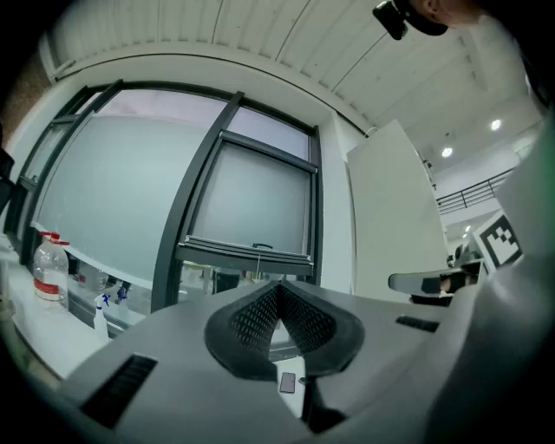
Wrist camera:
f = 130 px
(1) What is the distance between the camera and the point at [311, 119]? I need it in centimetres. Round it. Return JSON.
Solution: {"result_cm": 131}
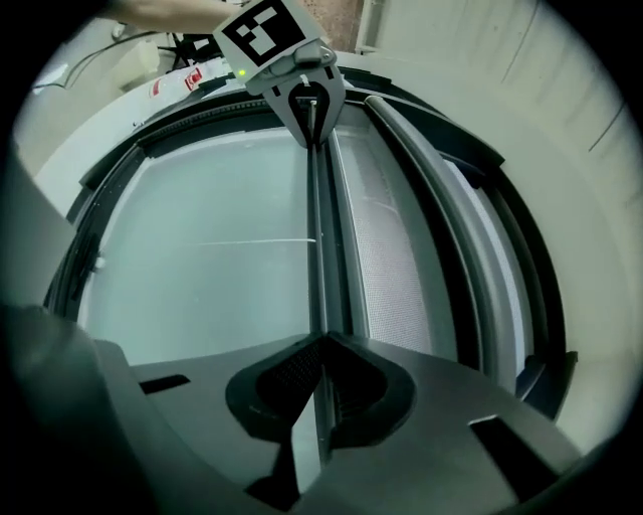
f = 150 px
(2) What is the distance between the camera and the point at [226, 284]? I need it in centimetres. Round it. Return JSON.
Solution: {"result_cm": 18}
